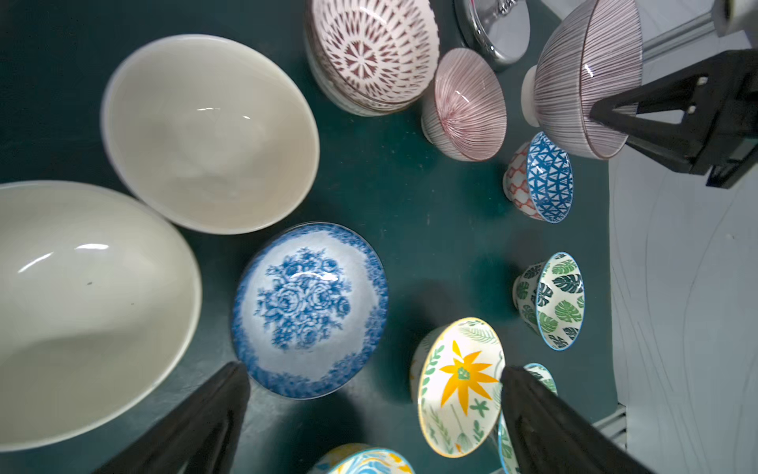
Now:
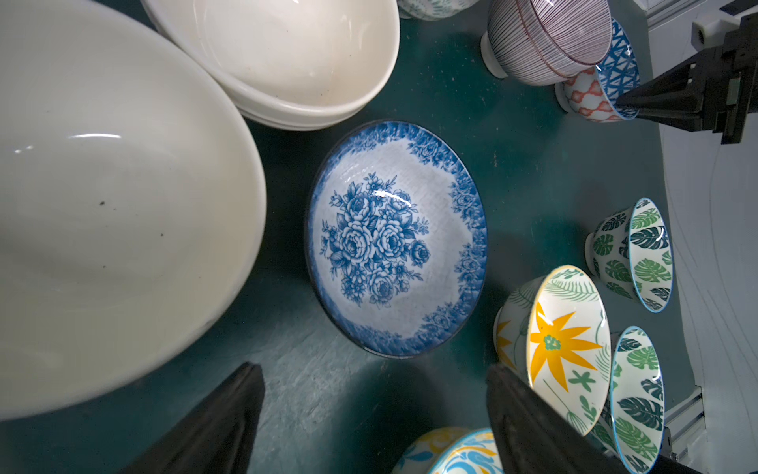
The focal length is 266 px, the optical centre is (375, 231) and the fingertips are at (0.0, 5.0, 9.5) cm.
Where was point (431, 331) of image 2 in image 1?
[334, 376]
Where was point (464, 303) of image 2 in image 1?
[363, 354]
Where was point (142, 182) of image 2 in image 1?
[119, 268]
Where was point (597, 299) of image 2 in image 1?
[497, 343]
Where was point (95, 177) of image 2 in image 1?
[83, 269]
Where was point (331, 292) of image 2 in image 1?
[257, 345]
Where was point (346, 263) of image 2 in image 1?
[279, 317]
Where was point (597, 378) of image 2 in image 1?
[491, 406]
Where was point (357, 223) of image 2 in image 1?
[291, 284]
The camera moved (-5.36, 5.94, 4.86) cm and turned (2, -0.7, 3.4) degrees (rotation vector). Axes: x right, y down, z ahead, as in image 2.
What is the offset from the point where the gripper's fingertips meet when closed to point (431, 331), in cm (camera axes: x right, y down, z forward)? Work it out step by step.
In image 1: (334, 376)
Lens distortion: small
Corrected for the turn = (334, 376) rotated by (-2, 0.7, -3.4) degrees = (346, 390)
Shift in x = 346 − 431 = -85 px
Pixels from centre = 346 − 375 = -29 px
Depth = (focal length × move right − pixels from centre × move ahead) ÷ shift = (266 × (-5.36) − (-29) × 4.86) ÷ (-85) = (-1425.76 − (-140.94)) ÷ (-85) = -1284.82 ÷ (-85) = 15.1 cm
Right of the camera ≈ 3.2 cm
Down from the camera ≈ 5.3 cm
From the fingertips = (right, down, depth) − fingertips = (3.2, 5.3, 15.1) − (0.0, 5.0, 9.5) = (3.2, 0.3, 5.6) cm
Between the fingers? no
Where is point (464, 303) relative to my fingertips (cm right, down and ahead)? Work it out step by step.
In image 1: (363, 354)
Lens distortion: small
Corrected for the turn = (363, 354) rotated by (-2, 0.7, -3.4) degrees = (374, 366)
Shift in x = 374 − 464 = -90 px
Pixels from centre = 374 − 375 = -1 px
Depth = (focal length × move right − pixels from centre × move ahead) ÷ shift = (266 × (-5.36) − (-1) × 4.86) ÷ (-90) = (-1425.76 − (-4.86)) ÷ (-90) = -1420.9 ÷ (-90) = 15.8 cm
Right of the camera ≈ 5.3 cm
Down from the camera ≈ 4.0 cm
From the fingertips = (right, down, depth) − fingertips = (5.3, 4.0, 15.8) − (0.0, 5.0, 9.5) = (5.3, -1.0, 6.3) cm
Between the fingers? no
